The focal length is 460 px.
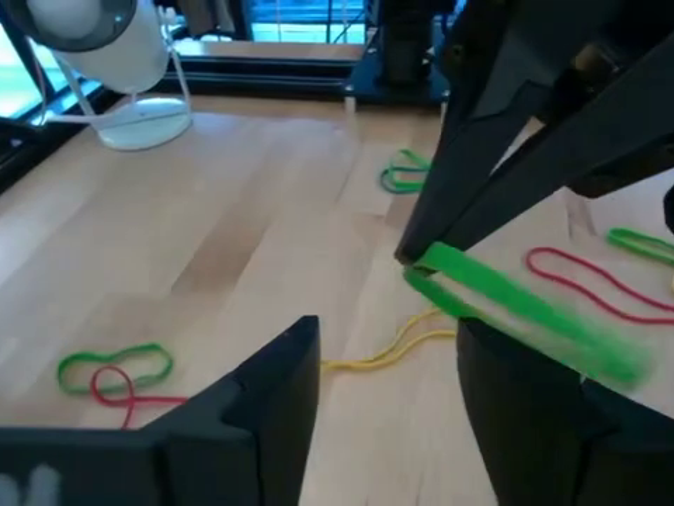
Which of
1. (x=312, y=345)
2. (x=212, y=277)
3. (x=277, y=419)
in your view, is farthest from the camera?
(x=212, y=277)

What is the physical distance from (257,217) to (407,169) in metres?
0.145

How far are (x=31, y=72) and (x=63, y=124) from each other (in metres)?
2.684

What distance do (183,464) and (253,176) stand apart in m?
0.417

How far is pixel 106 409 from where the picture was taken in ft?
0.884

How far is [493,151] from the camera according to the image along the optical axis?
0.113 metres

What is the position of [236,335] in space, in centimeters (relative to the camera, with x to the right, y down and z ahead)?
(-6.7, 5.5, 30.3)

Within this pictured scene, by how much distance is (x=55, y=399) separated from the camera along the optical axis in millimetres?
277

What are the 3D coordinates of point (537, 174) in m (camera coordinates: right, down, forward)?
(0.049, -0.019, 0.112)

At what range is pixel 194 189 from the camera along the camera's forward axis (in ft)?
1.412

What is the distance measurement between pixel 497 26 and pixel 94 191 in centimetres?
42.3

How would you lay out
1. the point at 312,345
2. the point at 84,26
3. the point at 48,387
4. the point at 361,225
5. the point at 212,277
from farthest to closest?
1. the point at 84,26
2. the point at 361,225
3. the point at 212,277
4. the point at 48,387
5. the point at 312,345

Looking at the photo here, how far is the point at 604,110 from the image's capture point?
10.9 cm

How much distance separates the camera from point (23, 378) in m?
0.289

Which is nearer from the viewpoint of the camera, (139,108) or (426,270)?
(426,270)

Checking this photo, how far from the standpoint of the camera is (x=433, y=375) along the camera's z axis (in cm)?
27.1

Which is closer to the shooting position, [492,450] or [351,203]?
[492,450]

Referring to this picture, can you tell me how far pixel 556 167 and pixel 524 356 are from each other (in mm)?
54

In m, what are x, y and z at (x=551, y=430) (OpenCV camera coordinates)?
(0.031, 0.026, 0.065)

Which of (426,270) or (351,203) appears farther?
(351,203)

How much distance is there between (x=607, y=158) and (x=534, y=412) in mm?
73

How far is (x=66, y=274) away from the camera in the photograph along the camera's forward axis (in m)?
0.357

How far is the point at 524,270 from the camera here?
0.326m
